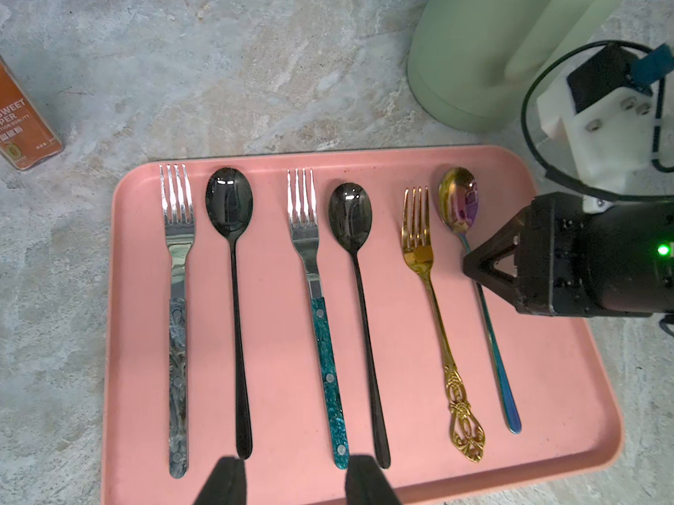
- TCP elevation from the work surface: 17 cm
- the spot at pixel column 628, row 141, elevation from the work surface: 12 cm
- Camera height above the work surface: 27 cm
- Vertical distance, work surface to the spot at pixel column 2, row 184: 0 cm
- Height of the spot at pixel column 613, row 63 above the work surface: 14 cm
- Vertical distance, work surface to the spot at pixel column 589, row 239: 11 cm
